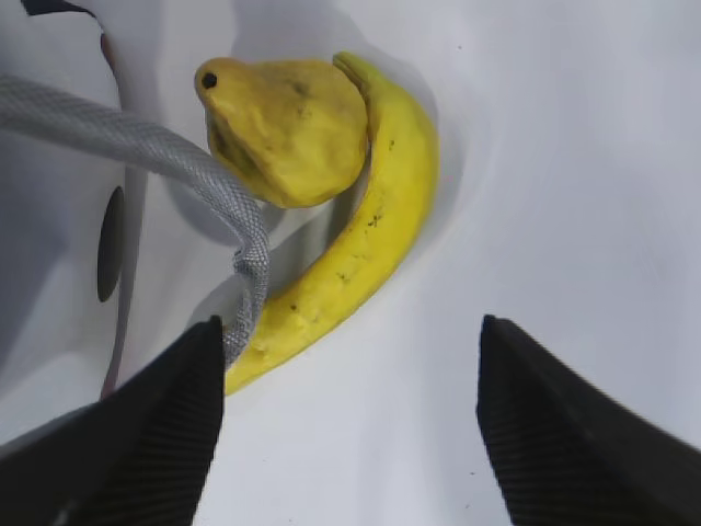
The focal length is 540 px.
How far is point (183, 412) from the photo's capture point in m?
0.095

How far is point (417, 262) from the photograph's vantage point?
272 millimetres

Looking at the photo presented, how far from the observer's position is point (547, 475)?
85 millimetres

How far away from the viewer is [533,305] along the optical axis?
0.852 ft

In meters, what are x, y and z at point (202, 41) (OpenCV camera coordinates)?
(-0.081, -0.108, 0.291)

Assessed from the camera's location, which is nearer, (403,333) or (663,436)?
(663,436)

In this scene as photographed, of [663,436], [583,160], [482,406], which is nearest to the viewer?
[663,436]

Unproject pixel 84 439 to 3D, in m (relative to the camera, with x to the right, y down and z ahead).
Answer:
(-0.037, 0.027, 0.074)

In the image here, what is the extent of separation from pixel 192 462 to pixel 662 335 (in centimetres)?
22.5

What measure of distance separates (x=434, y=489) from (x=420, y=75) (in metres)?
0.210

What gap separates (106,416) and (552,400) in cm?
6.8

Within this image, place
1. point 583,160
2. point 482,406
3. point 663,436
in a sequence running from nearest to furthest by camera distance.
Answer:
1. point 663,436
2. point 482,406
3. point 583,160

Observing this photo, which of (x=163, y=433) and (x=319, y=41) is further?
(x=319, y=41)

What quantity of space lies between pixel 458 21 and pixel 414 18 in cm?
2.1

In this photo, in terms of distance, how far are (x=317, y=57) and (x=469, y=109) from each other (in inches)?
3.21

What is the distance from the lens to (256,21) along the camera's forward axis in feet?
0.924

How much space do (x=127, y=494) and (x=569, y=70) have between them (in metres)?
0.243

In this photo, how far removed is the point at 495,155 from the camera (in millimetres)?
258

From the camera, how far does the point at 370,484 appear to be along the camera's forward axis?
28.8 cm

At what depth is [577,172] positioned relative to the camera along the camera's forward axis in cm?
24.9

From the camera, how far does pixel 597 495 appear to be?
2.69 inches

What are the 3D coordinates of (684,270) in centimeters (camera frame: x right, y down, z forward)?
(14.8, 1.2, 24.2)

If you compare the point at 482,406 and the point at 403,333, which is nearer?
the point at 482,406
